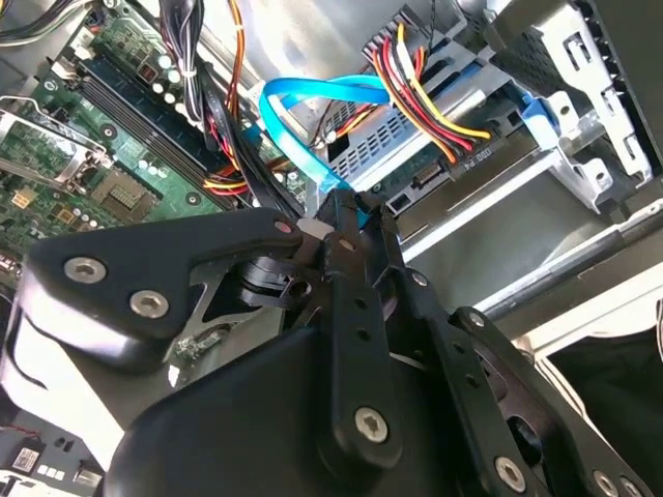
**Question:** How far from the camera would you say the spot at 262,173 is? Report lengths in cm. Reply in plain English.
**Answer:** In camera coordinates, the spot at 262,173 has a depth of 24.7 centimetres.

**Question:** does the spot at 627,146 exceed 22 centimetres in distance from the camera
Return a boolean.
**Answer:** false

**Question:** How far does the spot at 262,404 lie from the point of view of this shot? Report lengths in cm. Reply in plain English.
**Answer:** Along the camera's viewing axis, the spot at 262,404 is 6.6 centimetres out.

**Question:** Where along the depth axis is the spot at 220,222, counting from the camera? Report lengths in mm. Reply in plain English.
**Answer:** Relative to the camera, the spot at 220,222 sits at a depth of 99 millimetres.

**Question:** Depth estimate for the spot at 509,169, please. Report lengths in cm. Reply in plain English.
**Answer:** The depth of the spot at 509,169 is 17.1 centimetres.

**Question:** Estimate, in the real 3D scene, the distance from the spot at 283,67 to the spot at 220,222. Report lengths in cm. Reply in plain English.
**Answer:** The distance from the spot at 283,67 to the spot at 220,222 is 22.6 centimetres.

